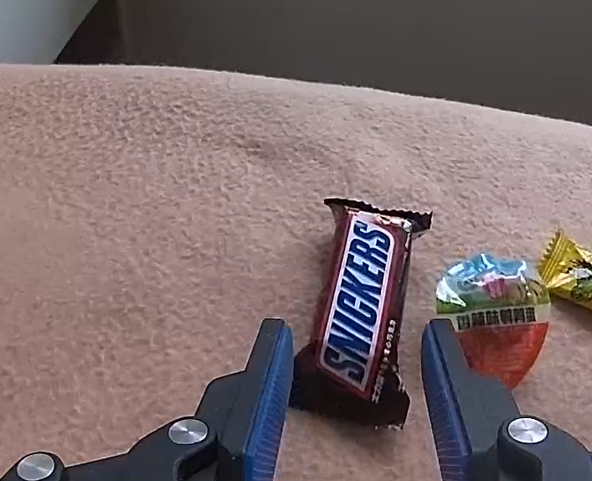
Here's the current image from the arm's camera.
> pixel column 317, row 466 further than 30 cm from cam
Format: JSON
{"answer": false}
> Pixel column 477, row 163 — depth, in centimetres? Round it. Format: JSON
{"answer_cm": 22}
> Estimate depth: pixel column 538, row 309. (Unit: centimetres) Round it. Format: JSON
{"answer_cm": 16}
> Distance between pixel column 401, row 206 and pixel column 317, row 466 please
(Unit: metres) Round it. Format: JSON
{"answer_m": 0.11}
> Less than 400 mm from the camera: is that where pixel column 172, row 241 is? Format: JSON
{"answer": true}
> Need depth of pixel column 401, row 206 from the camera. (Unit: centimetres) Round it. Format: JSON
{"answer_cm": 20}
